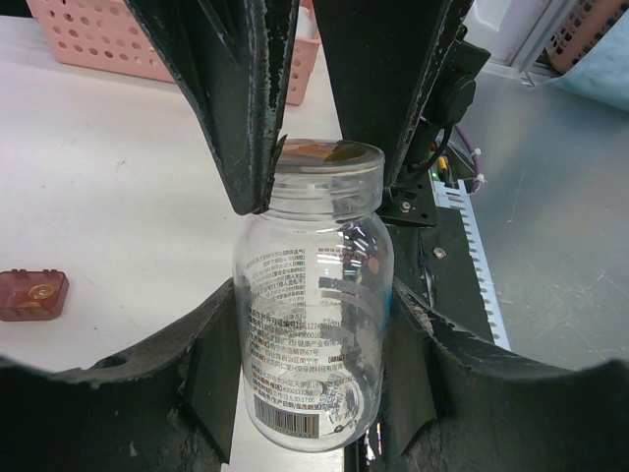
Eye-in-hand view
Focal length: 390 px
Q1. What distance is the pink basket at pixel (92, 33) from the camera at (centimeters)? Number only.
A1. 37.6

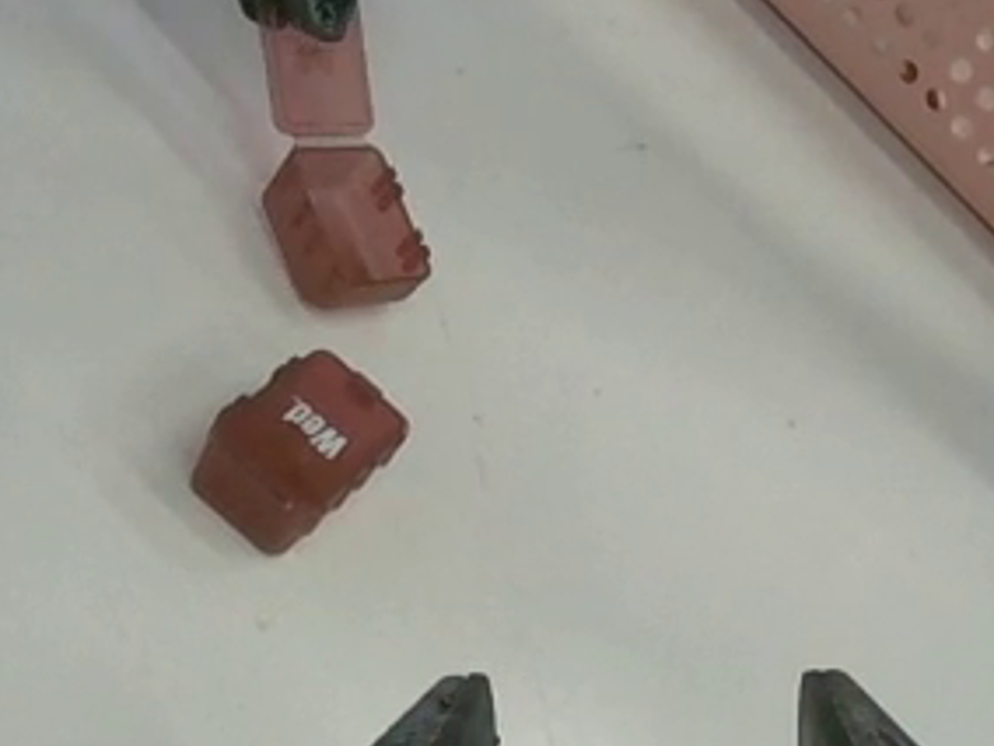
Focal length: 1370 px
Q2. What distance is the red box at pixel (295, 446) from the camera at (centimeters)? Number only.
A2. 27.9

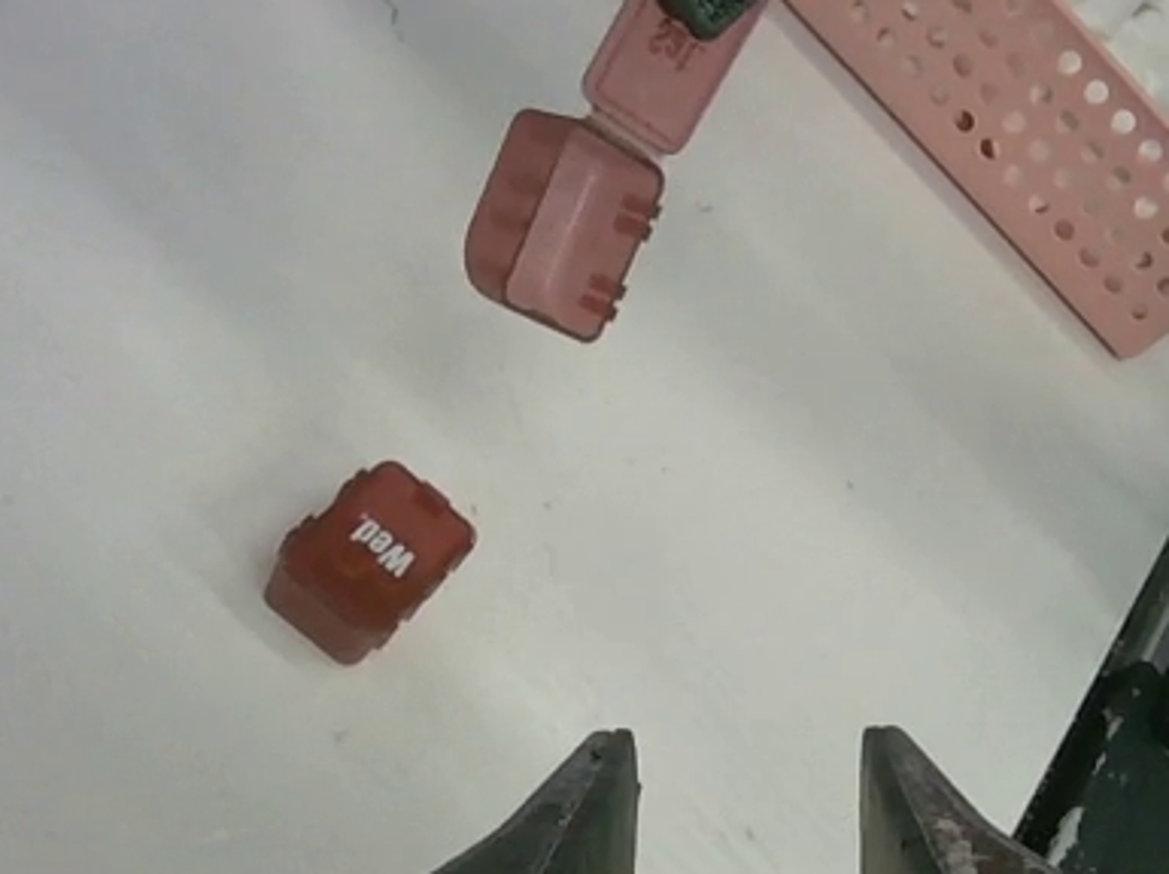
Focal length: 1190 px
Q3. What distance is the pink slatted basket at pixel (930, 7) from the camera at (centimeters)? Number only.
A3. 45.1

